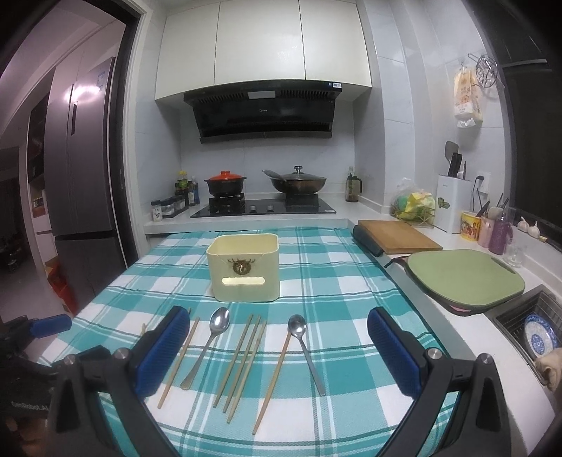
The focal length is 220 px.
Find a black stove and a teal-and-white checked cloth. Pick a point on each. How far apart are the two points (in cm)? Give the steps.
Black stove: at (237, 205), depth ≈ 119.1 cm
Teal-and-white checked cloth: at (330, 283), depth ≈ 55.2 cm
Offset in the image plane ≈ 48.5 cm
Depth offset = 119.1 − 55.2 = 63.9 cm
Straight-line distance = √(offset in the image plane² + depth offset²) = √(48.5² + 63.9²) = 80.2 cm
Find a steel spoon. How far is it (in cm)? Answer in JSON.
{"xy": [297, 324], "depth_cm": 38.8}
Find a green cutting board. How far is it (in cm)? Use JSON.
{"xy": [455, 270], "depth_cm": 40.9}
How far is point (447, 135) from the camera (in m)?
0.701
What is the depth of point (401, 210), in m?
0.883
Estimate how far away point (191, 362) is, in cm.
31.0
